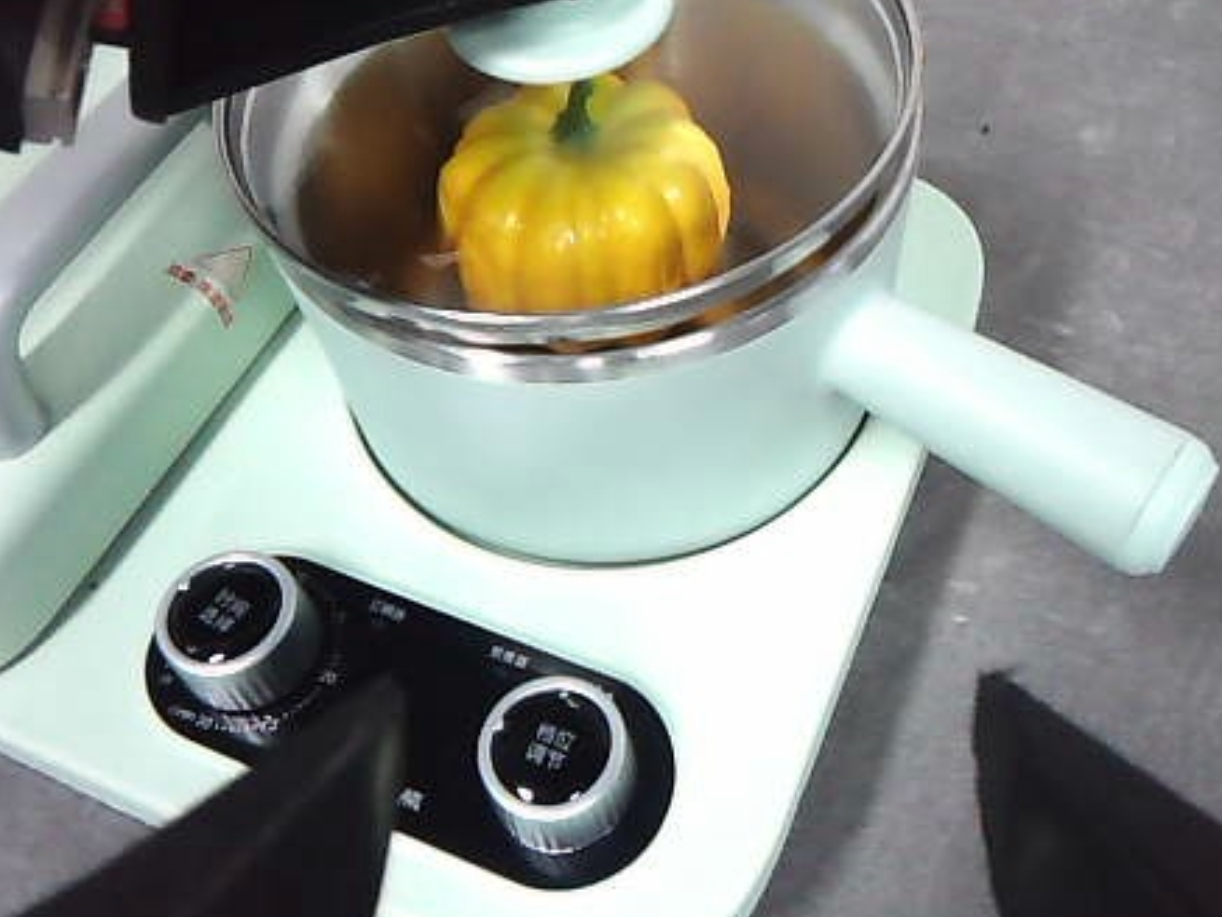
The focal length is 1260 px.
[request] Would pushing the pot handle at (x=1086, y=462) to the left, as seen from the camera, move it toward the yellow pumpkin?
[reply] Yes
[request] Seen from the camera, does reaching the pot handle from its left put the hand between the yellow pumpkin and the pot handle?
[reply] Yes
